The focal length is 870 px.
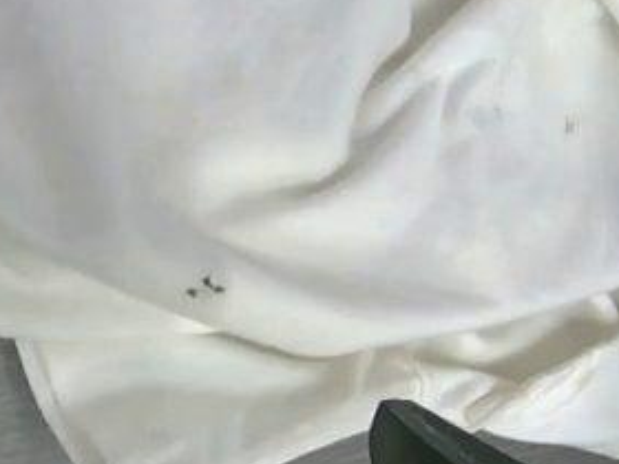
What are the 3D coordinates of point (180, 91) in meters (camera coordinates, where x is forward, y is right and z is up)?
(0.239, -0.036, 0.038)

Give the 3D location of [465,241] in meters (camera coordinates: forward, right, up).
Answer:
(0.295, 0.049, -0.004)

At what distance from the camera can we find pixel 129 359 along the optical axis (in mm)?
242

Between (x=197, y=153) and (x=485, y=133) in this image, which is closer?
(x=197, y=153)

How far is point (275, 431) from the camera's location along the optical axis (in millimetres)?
254

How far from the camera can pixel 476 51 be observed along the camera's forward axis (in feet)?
0.951

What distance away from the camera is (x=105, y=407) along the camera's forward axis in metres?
0.241

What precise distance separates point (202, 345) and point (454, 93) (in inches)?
4.45

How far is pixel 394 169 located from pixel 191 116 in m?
0.071

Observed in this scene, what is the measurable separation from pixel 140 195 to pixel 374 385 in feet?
0.308

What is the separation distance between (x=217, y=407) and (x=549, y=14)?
6.52 inches

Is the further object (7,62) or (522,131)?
(522,131)

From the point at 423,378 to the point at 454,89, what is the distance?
91mm

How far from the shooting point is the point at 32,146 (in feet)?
0.720

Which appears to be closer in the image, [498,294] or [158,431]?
[158,431]

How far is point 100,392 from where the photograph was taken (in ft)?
0.786

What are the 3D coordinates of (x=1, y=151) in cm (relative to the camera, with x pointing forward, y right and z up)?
(21.6, -7.9, 2.1)

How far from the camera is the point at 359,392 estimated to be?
265 mm

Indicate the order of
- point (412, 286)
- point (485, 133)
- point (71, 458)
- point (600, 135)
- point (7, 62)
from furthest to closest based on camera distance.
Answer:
point (600, 135) → point (485, 133) → point (412, 286) → point (71, 458) → point (7, 62)

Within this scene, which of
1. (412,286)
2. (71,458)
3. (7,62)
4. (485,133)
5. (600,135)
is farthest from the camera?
(600,135)

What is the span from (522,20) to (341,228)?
93 mm

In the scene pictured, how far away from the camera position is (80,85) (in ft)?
0.735

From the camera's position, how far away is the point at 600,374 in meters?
0.340
